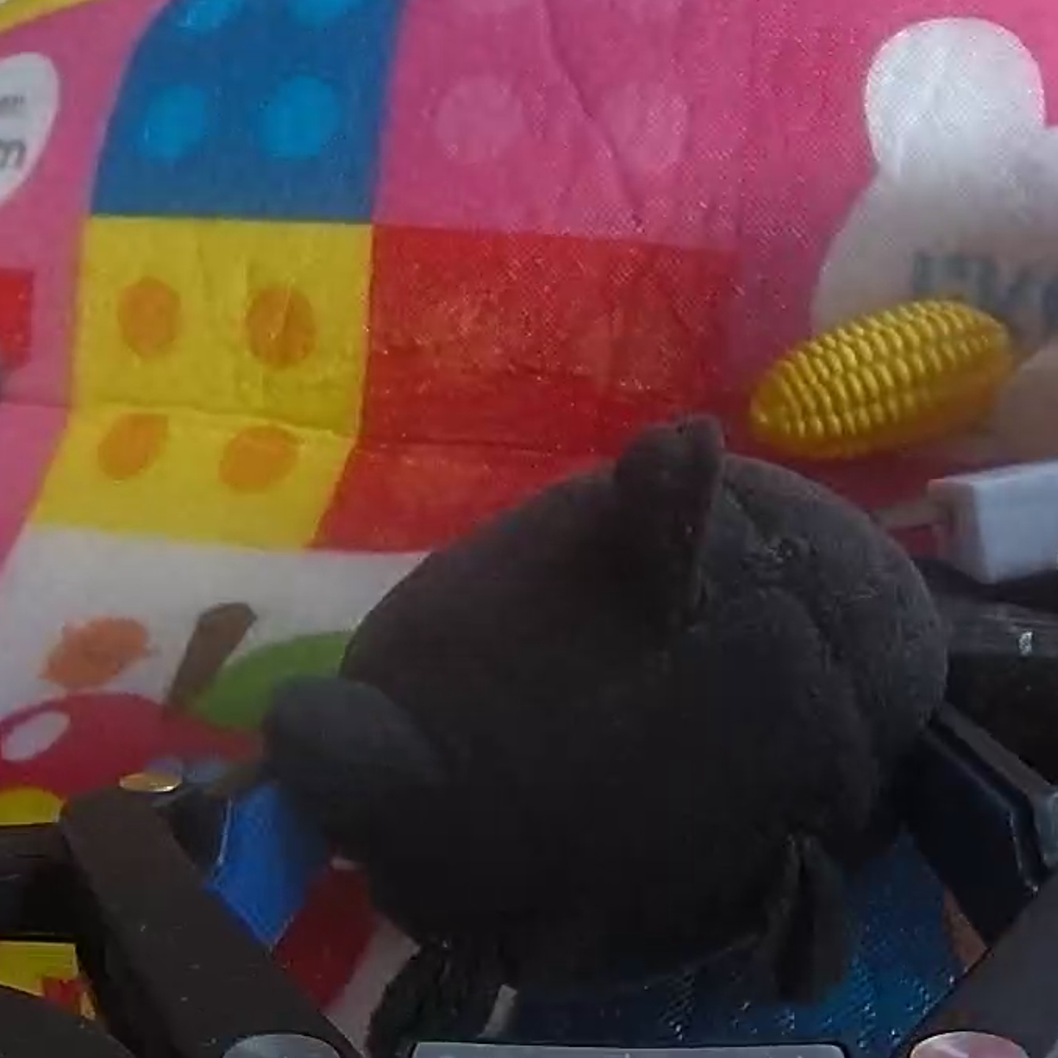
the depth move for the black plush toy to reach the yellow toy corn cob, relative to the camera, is farther
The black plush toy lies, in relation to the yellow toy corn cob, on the left side of it in the image.
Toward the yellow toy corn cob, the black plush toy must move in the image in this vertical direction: up.
